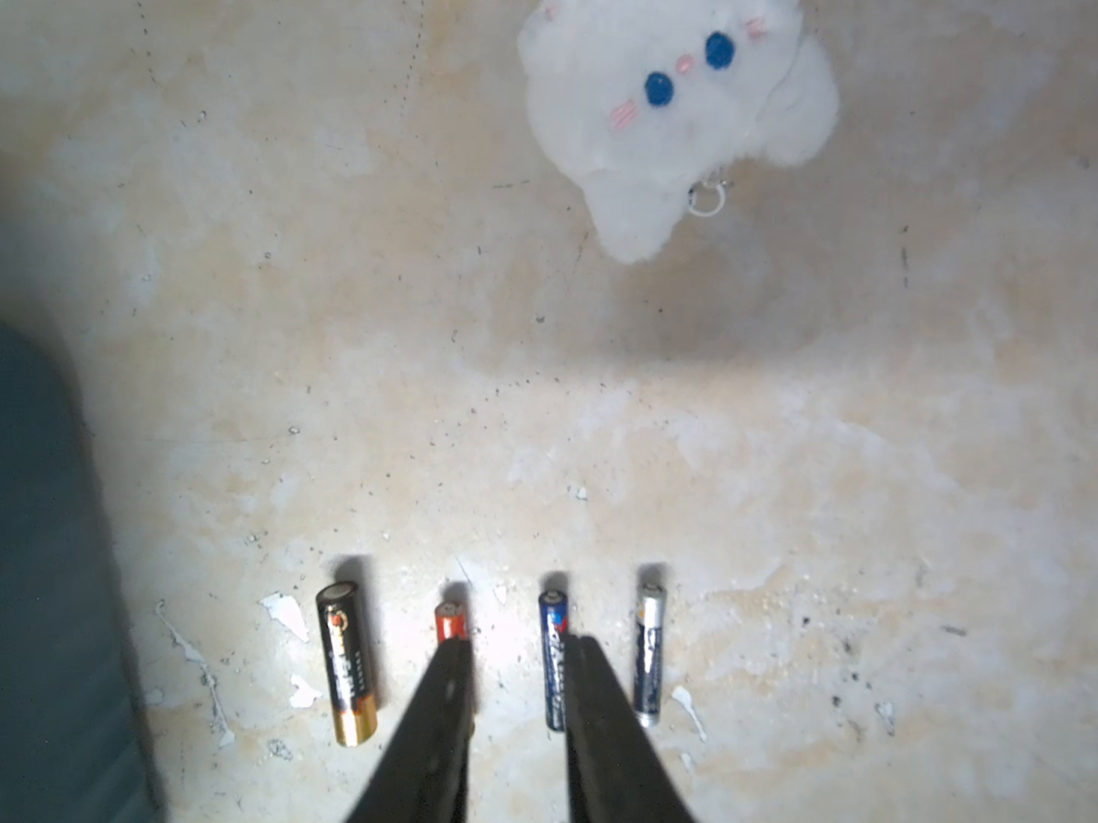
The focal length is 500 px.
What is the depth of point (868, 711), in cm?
16.7
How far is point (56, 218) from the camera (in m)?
0.17
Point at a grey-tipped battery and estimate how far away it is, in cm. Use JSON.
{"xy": [652, 593], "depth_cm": 16.2}
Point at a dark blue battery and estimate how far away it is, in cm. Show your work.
Location: (551, 600)
Edge pixels: (553, 589), (553, 730)
Apparent size = 730 - 589 = 141 px
Real size ≈ 4.4 cm
Depth = focal length × real size / apparent size = 500 × 4.4 / 141 = 15.6 cm
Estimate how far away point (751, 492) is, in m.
0.16
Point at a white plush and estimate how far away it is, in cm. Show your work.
Location: (637, 1)
Edge pixels: (527, 102), (836, 95)
Apparent size = √((836 - 527)² + (102 - 95)²) = 309 px
Real size ≈ 7.5 cm
Depth = focal length × real size / apparent size = 500 × 7.5 / 309 = 12.1 cm
